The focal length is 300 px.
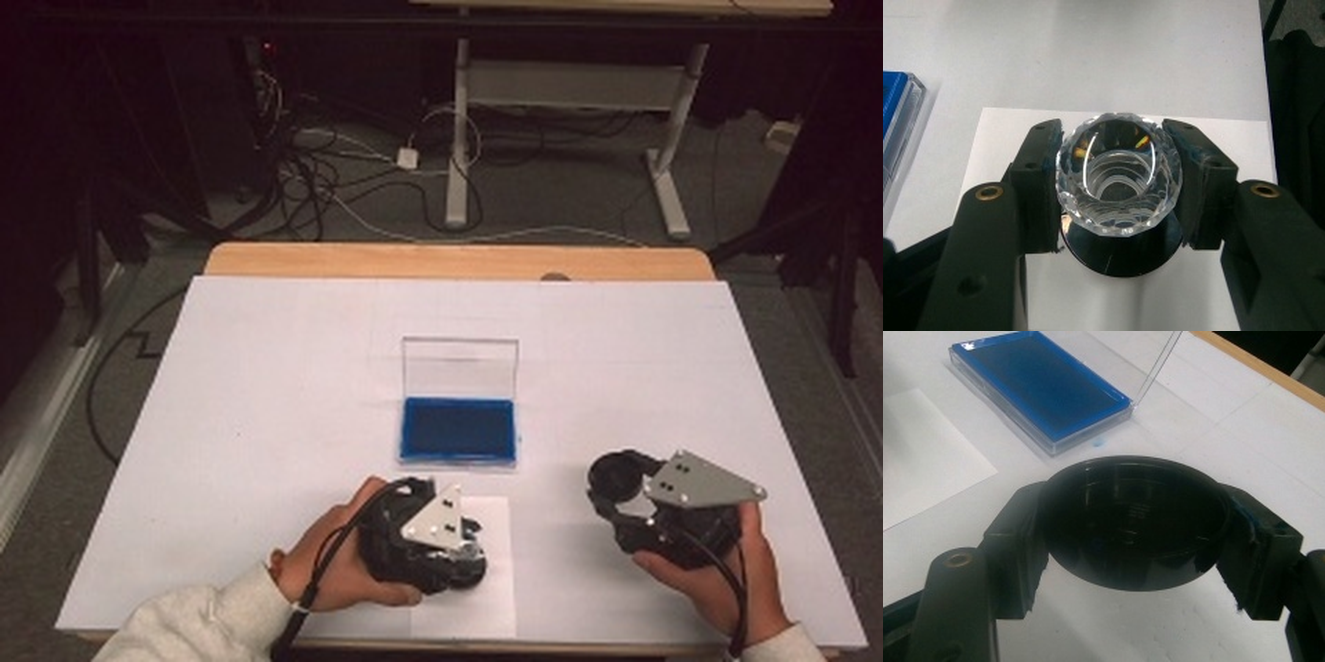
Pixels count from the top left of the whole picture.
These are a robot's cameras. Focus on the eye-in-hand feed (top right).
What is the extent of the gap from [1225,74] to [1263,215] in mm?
114

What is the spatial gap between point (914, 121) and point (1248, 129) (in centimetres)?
17.5

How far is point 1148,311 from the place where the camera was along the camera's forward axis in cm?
12.3

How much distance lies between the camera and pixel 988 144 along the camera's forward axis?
15.4 centimetres

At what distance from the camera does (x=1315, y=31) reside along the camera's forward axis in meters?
1.044

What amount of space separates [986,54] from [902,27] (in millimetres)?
64

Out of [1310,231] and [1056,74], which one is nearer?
[1310,231]

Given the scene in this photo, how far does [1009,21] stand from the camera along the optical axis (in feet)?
0.602

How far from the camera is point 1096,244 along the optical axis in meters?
0.105

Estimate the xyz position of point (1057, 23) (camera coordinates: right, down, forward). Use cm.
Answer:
(-2.8, -8.6, 18.0)

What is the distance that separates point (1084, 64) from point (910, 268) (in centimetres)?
13.4

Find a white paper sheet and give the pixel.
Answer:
(1005,131)

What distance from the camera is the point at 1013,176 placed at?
79mm

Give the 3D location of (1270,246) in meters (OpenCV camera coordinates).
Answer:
(0.033, 0.016, 0.061)

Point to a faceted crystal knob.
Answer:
(1118, 178)

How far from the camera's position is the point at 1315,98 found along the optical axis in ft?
0.703

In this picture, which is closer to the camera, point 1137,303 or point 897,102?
point 1137,303

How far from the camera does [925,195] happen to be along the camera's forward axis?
0.146 m
